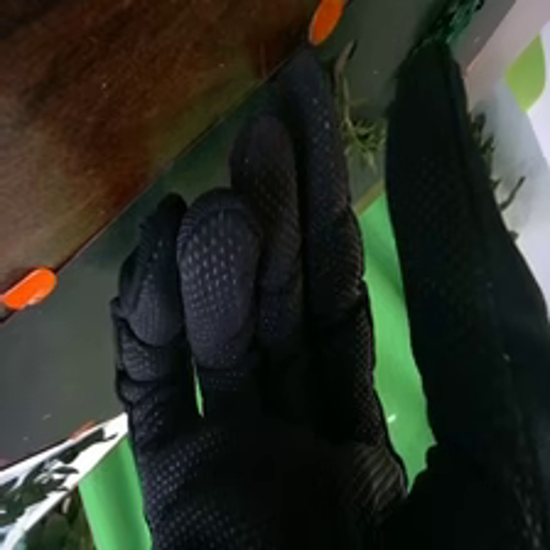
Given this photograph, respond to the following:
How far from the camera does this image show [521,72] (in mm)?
2317

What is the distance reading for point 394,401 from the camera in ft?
4.381

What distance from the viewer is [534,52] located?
2266mm

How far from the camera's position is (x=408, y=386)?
132.5 cm

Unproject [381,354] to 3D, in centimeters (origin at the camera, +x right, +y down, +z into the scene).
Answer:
(50.3, 22.2, 133.8)

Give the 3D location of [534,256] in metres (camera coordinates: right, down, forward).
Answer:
(2.308, -0.083, 2.476)

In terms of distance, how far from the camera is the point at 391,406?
1337 millimetres

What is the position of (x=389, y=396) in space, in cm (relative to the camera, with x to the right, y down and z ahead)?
(53.9, 33.6, 133.8)

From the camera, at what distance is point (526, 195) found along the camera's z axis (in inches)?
95.94

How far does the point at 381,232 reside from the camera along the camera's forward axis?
134.2 cm

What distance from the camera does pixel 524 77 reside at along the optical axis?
7.591 ft

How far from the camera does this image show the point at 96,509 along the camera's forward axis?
1.300m
